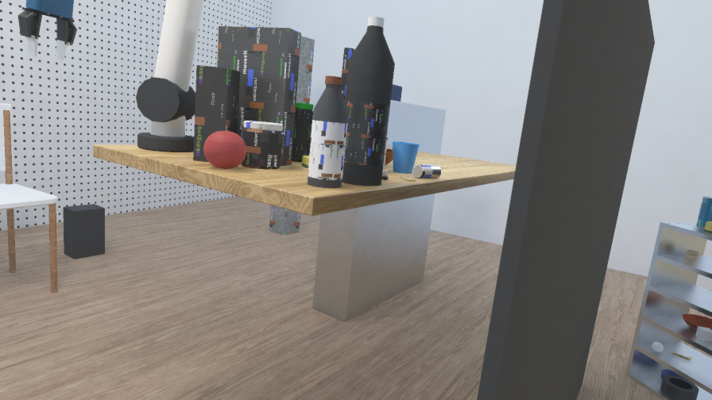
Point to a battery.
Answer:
(427, 171)

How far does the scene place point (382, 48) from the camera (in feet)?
2.691

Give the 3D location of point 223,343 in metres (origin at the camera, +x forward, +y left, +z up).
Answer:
(1.823, 0.539, -0.584)

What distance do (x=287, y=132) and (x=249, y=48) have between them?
20.4 cm

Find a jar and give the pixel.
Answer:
(263,144)

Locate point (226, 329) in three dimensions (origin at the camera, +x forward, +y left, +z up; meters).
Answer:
(1.934, 0.558, -0.561)

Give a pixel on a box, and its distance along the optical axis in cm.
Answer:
(214,105), 93.6 cm

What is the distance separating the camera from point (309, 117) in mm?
1125

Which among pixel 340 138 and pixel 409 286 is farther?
pixel 409 286

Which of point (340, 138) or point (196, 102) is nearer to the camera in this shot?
point (340, 138)

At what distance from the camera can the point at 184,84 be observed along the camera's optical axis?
1.082 meters

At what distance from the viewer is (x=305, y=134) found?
1.127 metres

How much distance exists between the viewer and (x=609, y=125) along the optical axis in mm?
945

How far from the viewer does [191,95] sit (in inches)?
44.10

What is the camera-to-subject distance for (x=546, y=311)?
0.728 metres

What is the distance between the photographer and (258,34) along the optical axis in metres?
0.992

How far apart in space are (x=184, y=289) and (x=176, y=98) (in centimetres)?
151.3

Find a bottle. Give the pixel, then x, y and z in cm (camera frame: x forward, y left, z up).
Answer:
(368, 106), at (82.3, -2.3, 17.2)

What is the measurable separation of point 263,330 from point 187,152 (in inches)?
43.60

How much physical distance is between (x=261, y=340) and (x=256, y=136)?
121.0 cm

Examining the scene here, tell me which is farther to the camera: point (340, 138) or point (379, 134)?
point (379, 134)
